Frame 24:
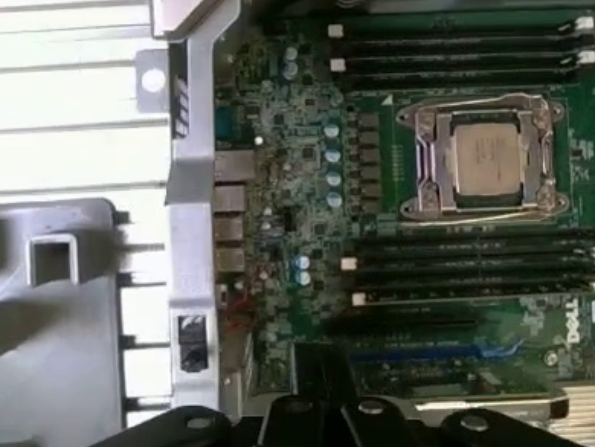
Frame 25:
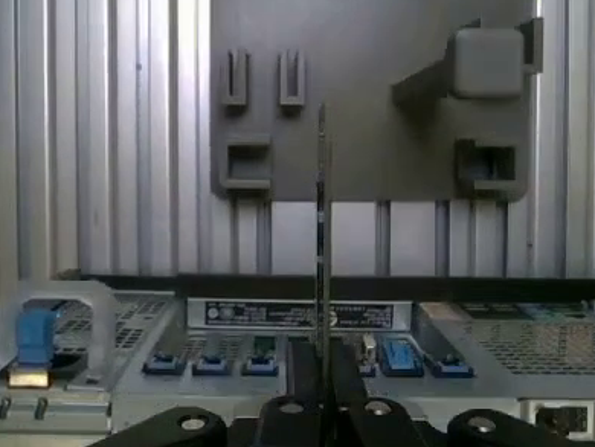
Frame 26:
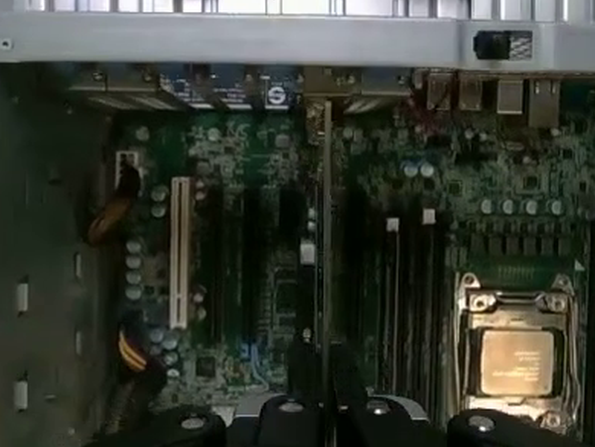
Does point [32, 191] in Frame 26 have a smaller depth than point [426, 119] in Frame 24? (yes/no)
Yes.
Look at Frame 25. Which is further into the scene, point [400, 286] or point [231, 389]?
Point [400, 286].
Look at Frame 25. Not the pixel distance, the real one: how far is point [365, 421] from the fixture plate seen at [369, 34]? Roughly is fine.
316 millimeters.
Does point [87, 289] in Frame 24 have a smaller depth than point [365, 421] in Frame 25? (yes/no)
No.
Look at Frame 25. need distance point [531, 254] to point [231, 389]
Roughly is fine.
254 millimeters.
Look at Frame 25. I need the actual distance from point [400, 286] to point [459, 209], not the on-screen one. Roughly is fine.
66 millimeters.
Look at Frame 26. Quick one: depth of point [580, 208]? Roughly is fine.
360 millimeters.
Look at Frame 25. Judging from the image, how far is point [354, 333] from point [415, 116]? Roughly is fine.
143 millimeters.
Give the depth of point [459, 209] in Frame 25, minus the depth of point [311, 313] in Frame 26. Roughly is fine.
62 millimeters.
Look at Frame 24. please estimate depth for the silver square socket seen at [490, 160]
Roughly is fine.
359 millimeters.
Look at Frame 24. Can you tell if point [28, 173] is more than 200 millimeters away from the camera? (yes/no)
Yes.
